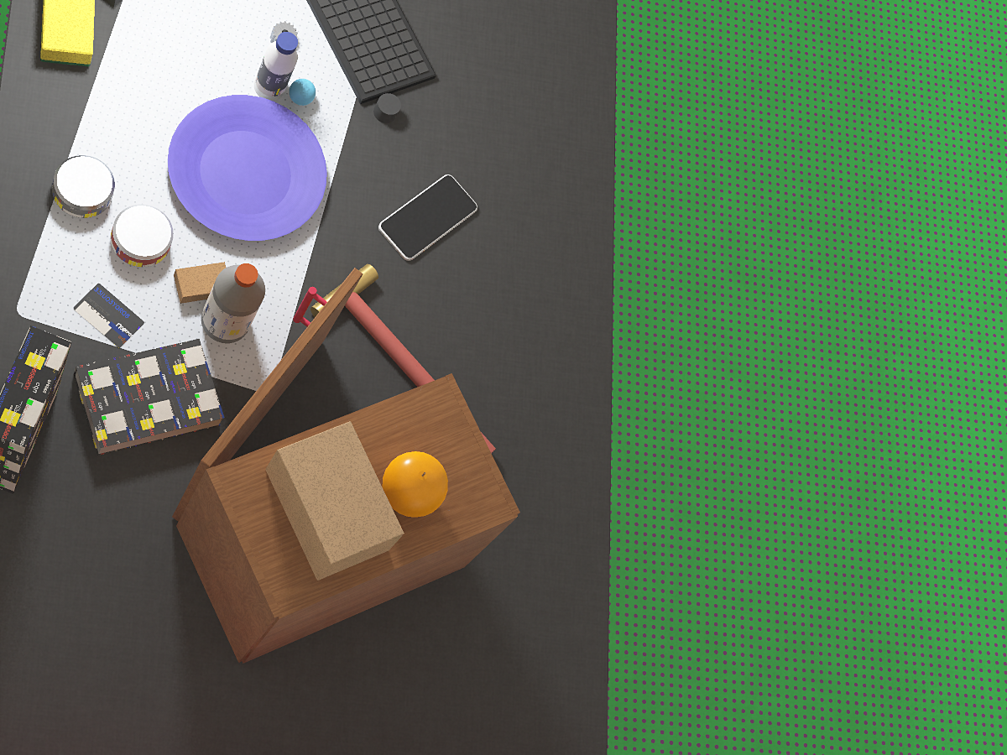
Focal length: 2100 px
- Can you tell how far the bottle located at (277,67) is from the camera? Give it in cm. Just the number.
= 302
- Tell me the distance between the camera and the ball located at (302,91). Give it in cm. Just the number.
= 309
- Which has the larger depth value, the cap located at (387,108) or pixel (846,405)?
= pixel (846,405)
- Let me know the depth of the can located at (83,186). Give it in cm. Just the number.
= 294
